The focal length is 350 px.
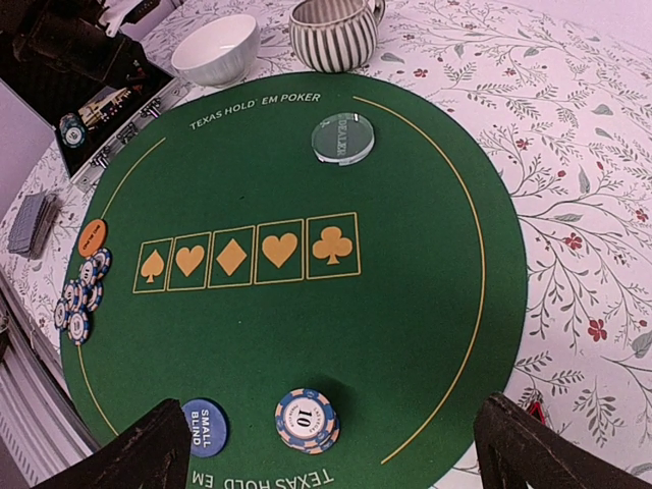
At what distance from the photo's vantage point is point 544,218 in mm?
251

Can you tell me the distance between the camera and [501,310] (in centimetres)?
23.0

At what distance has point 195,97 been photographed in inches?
16.74

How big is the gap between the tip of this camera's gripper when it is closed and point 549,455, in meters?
0.061

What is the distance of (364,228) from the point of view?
0.282m

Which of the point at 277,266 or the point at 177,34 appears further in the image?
the point at 177,34

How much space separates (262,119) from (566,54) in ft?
1.297

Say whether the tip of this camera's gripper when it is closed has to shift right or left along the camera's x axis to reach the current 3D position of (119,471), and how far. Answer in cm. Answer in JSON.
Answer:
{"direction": "left", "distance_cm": 4.9}

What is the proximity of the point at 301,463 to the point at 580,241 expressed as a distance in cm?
27.8

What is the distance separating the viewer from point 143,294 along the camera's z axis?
302 millimetres

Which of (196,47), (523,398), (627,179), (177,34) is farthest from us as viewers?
(177,34)

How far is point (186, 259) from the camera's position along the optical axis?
12.08 inches

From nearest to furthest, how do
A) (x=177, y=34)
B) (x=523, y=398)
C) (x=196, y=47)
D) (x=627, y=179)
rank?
(x=523, y=398) → (x=627, y=179) → (x=196, y=47) → (x=177, y=34)

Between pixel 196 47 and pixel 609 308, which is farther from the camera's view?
pixel 196 47

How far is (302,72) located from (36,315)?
46.0 cm

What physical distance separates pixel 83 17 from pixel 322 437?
0.486 metres

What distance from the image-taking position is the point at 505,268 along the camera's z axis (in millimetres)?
242

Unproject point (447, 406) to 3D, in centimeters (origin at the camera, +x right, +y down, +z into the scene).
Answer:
(8.3, 11.3, 21.1)

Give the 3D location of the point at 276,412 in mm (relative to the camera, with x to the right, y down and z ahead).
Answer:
(-34, 113, 212)

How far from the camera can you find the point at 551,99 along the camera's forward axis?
301 millimetres

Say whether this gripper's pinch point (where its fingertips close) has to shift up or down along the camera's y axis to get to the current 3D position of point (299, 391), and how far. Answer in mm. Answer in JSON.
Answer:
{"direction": "down", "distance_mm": 46}

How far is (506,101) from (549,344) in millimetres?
245

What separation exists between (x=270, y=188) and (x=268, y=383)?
0.569 ft

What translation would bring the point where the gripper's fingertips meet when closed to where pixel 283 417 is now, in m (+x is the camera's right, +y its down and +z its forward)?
(-0.030, 0.063, 0.116)

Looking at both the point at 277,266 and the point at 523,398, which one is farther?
the point at 277,266

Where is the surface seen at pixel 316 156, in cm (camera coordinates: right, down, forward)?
(-1.1, -8.1, 32.3)

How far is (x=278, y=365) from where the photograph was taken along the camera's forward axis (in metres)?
0.248
